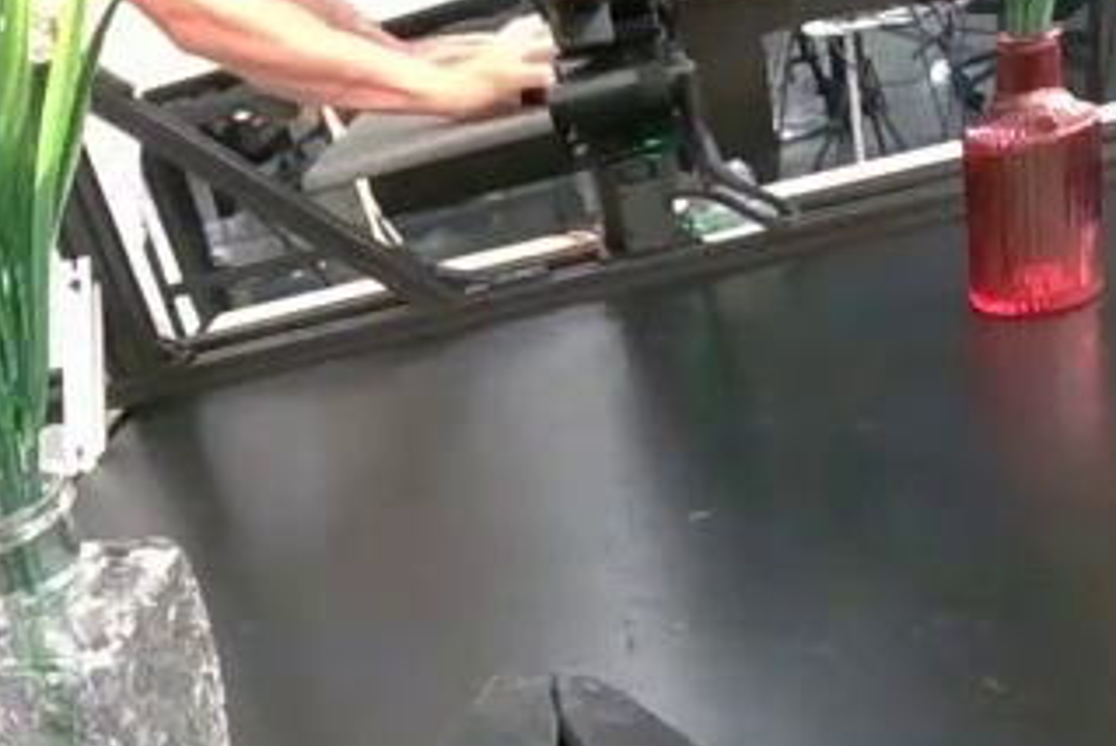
Taking depth into account, the red vase @ [1033, 141] and the small vase @ [61, 681] are 47 cm apart.
The longest visible dimension of the red vase @ [1033, 141] is 12 cm.
Of the small vase @ [61, 681] and the red vase @ [1033, 141], the one farther from the camera is the red vase.
